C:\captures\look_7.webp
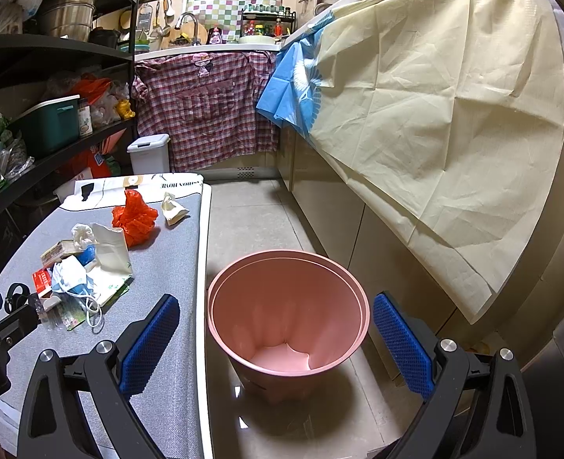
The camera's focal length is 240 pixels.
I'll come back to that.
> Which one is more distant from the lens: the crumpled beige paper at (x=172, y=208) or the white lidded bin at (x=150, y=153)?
white lidded bin
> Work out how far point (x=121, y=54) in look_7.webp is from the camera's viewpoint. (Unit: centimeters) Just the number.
70.9
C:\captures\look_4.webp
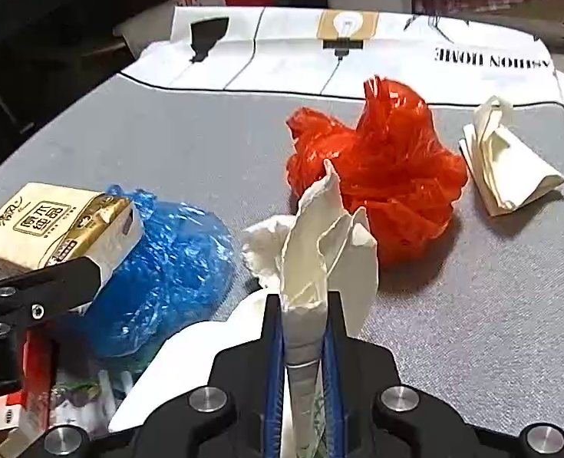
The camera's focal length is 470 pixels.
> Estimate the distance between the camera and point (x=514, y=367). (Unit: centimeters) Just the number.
18.1
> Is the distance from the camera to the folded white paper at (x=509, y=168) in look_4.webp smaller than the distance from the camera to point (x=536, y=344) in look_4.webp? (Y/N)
N
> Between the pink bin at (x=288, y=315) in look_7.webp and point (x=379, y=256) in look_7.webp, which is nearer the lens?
point (x=379, y=256) in look_7.webp
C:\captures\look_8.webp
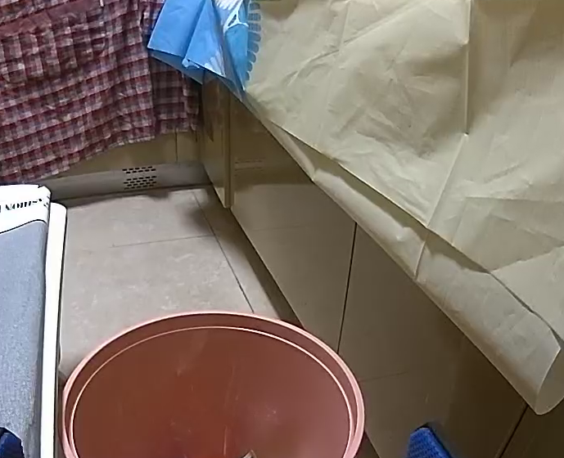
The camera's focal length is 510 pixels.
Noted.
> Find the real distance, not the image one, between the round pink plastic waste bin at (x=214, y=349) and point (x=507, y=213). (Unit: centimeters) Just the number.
33.7
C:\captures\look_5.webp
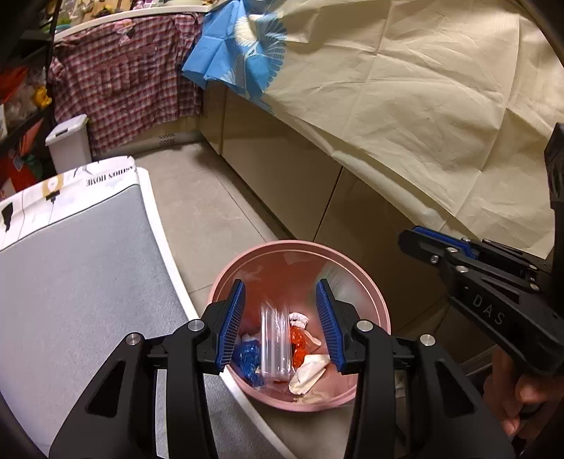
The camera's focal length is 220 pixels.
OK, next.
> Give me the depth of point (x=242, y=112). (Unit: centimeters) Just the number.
63.0
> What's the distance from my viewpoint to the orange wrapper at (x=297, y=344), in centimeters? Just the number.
40.0
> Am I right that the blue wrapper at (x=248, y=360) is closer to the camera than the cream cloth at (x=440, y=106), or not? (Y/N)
N
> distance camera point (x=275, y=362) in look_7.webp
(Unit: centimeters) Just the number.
52.1
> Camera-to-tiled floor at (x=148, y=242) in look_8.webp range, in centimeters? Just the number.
120.6
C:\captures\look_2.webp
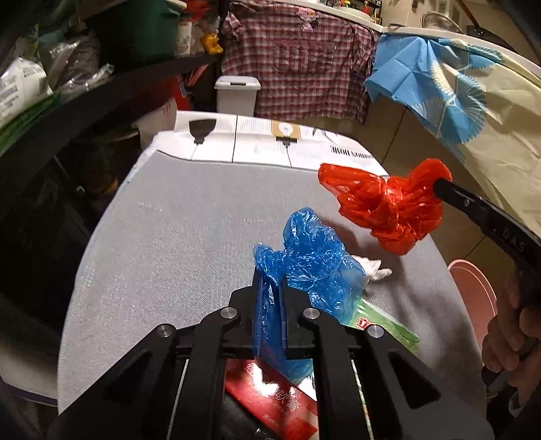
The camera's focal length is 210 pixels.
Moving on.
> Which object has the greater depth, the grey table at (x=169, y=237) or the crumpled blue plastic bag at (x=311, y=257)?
grey table
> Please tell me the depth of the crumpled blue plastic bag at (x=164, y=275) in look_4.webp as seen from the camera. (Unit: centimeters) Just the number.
22.6
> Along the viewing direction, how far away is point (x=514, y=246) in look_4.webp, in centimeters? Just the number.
22.6
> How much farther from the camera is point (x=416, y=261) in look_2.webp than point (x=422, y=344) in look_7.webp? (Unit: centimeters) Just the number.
15.6
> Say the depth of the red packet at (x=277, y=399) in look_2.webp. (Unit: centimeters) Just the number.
9.3
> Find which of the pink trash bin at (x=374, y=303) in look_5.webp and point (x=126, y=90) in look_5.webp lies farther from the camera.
point (x=126, y=90) in look_5.webp
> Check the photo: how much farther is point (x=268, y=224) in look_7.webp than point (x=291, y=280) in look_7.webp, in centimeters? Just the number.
58.8
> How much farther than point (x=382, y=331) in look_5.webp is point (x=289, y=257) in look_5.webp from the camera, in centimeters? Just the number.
28.3
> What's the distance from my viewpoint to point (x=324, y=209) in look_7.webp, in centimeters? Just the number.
72.6
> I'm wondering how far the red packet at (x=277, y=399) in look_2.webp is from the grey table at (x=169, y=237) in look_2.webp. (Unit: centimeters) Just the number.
17.8
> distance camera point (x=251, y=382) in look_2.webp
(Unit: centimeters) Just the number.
10.1
